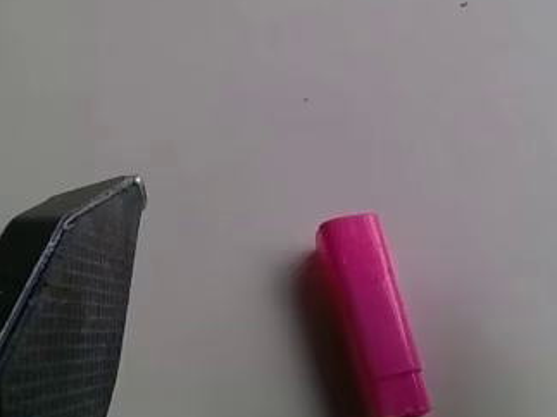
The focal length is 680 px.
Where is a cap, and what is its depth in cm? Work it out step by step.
Position in the image: (373, 342)
Opposite edges: (338, 329), (404, 310)
Span in pixels = sqrt((404 - 338)**2 + (329 - 310)**2) = 69 px
Real span ~ 1.2 cm
Depth = focal length * real span / span in pixels = 680 * 1.2 / 69 = 11.8 cm
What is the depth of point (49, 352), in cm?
6.7
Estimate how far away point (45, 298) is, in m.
0.067
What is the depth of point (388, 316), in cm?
11.4
